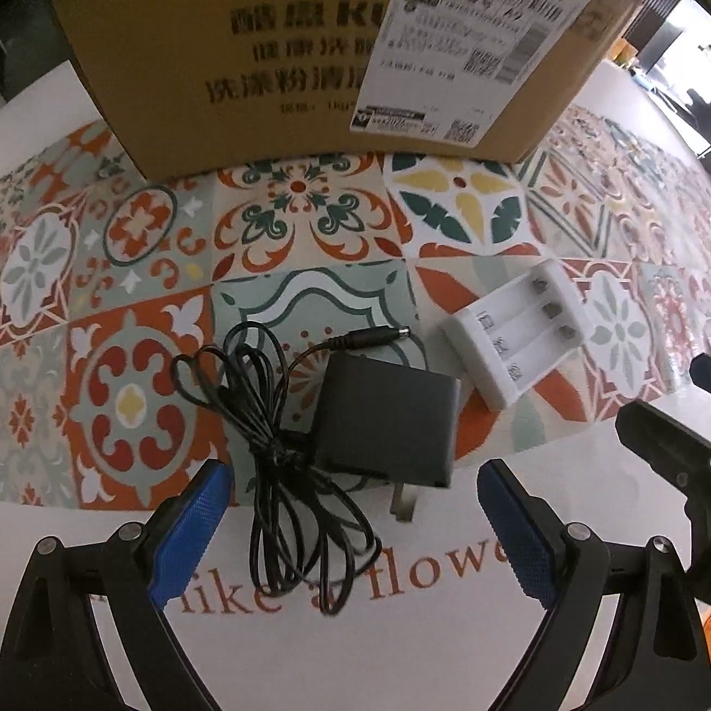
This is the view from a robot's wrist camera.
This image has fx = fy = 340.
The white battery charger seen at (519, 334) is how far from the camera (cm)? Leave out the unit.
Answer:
14.3
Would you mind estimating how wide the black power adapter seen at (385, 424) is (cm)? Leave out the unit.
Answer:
5.2
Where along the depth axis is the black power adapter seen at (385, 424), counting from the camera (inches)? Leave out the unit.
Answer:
4.5
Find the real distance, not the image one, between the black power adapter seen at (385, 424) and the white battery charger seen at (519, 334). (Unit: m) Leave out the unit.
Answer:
0.080
